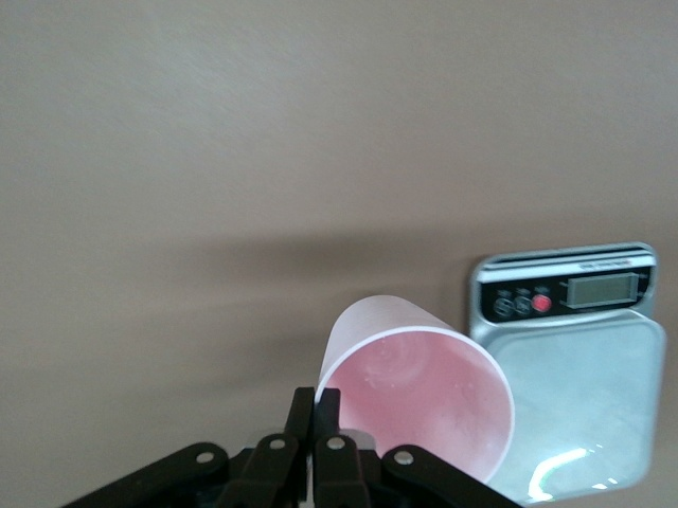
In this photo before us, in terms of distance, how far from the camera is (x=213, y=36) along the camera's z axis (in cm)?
24.0

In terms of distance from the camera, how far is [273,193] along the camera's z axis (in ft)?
0.871

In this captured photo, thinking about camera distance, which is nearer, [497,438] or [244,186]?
[497,438]

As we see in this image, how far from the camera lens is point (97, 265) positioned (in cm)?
25.8

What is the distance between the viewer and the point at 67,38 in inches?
9.02

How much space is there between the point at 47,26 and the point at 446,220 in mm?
265

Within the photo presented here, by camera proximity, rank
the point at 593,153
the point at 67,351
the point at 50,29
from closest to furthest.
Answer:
the point at 50,29, the point at 67,351, the point at 593,153

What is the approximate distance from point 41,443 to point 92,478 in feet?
0.139

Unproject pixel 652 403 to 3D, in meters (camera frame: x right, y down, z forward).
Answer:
(0.239, 0.112, 0.314)

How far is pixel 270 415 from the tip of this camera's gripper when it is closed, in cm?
15.1

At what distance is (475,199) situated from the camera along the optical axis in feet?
0.945

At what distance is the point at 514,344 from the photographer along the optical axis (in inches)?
11.24

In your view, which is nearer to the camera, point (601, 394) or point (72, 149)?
point (72, 149)

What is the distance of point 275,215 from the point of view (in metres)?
0.269

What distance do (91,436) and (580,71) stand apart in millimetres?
421

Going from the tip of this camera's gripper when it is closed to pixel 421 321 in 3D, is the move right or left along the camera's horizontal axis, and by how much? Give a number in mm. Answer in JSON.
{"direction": "right", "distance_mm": 42}

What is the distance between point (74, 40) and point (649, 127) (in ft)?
1.256

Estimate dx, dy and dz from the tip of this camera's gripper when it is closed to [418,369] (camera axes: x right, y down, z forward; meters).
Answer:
(0.052, -0.001, 0.060)

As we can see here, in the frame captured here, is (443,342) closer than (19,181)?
Yes

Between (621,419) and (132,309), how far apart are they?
0.366 metres

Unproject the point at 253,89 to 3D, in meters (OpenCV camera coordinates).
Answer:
(-0.054, -0.104, 0.250)

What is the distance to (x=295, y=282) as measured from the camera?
0.280 meters

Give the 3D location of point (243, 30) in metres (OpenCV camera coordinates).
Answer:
(-0.059, -0.136, 0.242)

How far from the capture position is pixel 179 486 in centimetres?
9.9

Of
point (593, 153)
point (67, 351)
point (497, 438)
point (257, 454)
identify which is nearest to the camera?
point (257, 454)

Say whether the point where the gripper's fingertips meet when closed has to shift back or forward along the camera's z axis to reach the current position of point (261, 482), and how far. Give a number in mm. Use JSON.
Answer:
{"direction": "back", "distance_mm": 69}
